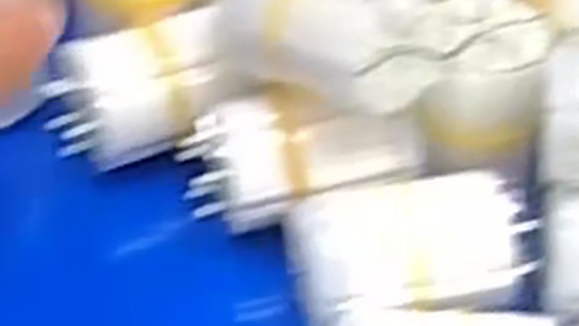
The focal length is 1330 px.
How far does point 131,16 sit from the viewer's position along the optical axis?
418 mm

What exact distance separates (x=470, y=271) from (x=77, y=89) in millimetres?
127

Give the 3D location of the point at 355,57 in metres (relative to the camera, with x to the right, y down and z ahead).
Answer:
(0.017, -0.027, 0.343)

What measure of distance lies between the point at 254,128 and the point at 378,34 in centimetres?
5.5

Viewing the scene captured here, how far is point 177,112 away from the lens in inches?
15.47

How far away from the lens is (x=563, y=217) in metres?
0.36

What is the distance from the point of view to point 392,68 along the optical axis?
35.1 cm

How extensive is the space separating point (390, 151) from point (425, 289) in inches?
1.69

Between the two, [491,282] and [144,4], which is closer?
[491,282]

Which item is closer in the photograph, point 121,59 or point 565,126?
point 565,126

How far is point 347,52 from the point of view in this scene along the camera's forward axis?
1.129 ft

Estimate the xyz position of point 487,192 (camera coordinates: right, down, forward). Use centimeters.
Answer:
(5.5, 0.8, 36.8)

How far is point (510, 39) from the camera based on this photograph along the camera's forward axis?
37.4cm

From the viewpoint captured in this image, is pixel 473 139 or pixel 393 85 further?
pixel 473 139

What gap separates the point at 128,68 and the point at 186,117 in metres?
0.02

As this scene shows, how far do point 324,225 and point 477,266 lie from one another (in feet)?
0.14

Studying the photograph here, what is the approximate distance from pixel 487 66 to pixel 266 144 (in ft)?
0.22

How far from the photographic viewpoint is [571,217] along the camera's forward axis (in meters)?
0.36

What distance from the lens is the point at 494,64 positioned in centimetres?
36.6

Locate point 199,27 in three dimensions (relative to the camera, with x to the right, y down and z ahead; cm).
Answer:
(-2.6, -4.0, 39.5)

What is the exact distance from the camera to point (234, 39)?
1.256 feet
